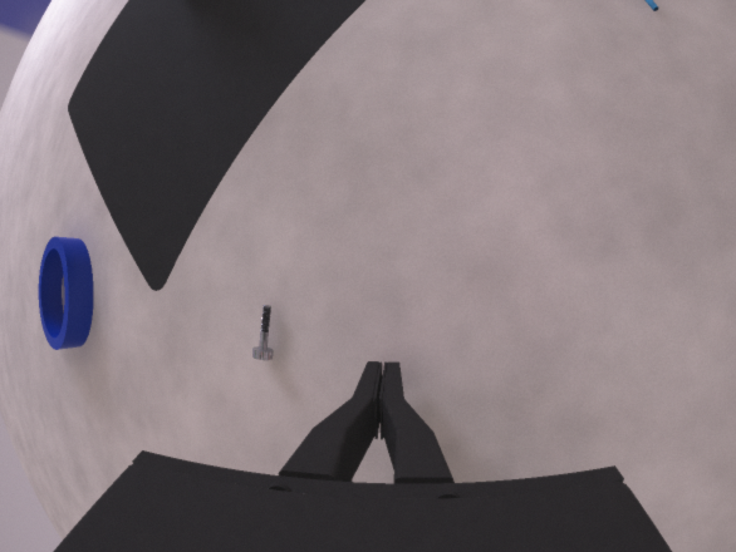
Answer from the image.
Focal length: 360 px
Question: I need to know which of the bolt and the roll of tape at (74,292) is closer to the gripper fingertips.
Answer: bolt

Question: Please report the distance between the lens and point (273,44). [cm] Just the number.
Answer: 15.8

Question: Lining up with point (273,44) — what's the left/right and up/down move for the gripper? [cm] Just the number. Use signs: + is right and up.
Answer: [-6.5, 16.1]

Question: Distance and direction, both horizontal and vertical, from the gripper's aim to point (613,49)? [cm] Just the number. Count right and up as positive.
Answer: [9.6, 13.9]

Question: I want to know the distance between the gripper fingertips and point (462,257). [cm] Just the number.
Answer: 5.5

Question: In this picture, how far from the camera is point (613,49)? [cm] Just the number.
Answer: 11.0

